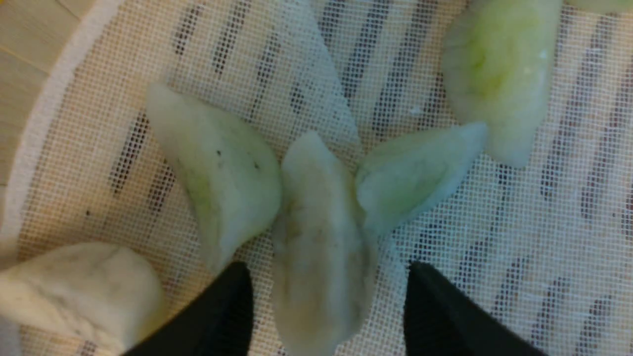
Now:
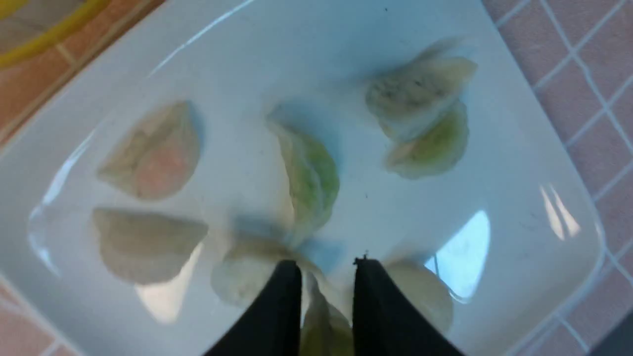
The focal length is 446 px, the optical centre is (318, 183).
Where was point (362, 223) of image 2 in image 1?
out of view
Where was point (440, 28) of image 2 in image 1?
out of view
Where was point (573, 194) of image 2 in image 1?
out of view
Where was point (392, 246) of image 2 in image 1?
out of view
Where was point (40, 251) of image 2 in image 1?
out of view
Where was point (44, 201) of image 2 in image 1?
out of view
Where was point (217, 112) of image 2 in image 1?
out of view
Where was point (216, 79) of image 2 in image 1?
out of view
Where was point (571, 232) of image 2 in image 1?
out of view
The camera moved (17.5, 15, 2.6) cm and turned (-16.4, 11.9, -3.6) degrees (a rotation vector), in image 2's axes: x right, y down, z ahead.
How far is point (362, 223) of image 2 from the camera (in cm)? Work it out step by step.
Match in image 1: out of view, so can't triangulate
Depth by eye ≈ 22.0 cm
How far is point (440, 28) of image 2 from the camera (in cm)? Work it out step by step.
Match in image 1: out of view, so can't triangulate
Depth by eye ≈ 20.3 cm
